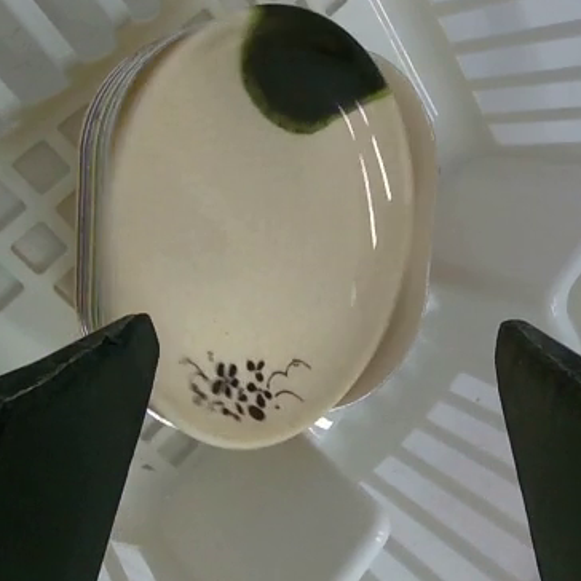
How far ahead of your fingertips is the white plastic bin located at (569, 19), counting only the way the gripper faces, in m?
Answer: 0.169 m
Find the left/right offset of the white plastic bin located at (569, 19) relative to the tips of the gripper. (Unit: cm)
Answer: 10.0 cm to the right
